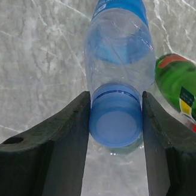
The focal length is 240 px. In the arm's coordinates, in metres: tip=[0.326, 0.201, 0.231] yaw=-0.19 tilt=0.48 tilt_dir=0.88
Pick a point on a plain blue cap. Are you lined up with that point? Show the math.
Plain blue cap: pixel (116, 123)
Where the gripper would land: (115, 97)
Gap right in the image ≈ -0.004 m
Gap up in the image ≈ -0.003 m
Image right, in the arm's axes = (cos(yaw), sin(yaw)) = (cos(-0.19), sin(-0.19)) = (0.982, -0.189)
Image up, in the arm's axes = (-sin(yaw), cos(yaw)) = (0.189, 0.982)
Move = gap right * image right + gap up * image up = -0.004 * (0.982, -0.189) + (-0.003) * (0.189, 0.982) = (-0.004, -0.002) m
New position = tip + move = (0.326, 0.201) + (-0.004, -0.002) = (0.322, 0.199) m
Length of the move = sqrt((-0.004)^2 + (-0.002)^2) = 0.004 m
Lined up (within 0.02 m)? 0.004 < 0.02, so yes
